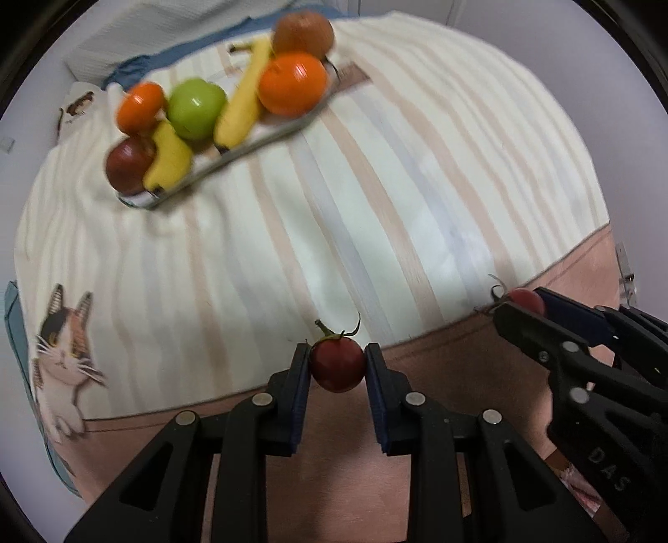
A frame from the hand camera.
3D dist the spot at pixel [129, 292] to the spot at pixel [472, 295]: 11.4 in
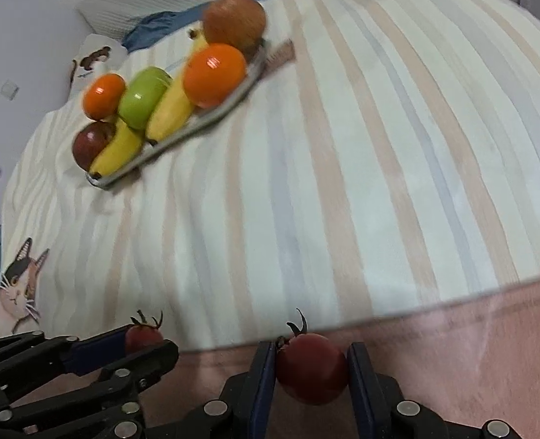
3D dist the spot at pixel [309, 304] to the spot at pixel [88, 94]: 14.1 in
